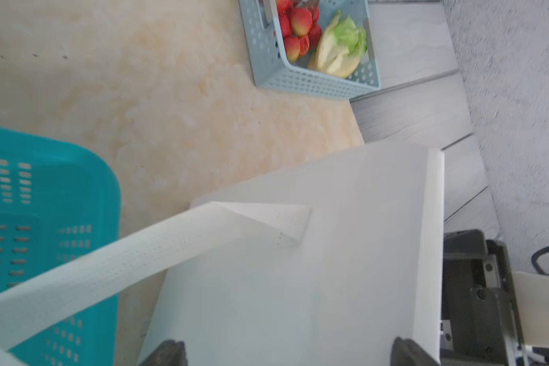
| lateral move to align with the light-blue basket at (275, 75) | 0.006 m to the left |
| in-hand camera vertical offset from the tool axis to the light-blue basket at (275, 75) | 0.064 m up |
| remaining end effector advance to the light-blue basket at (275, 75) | 0.352 m |
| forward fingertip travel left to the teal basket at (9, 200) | 0.120 m |
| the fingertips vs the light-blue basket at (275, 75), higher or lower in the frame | lower |
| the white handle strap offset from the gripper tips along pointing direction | 0.022 m |
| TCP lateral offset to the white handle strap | 0.123 m to the left |
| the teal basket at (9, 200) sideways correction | 0.212 m to the left |
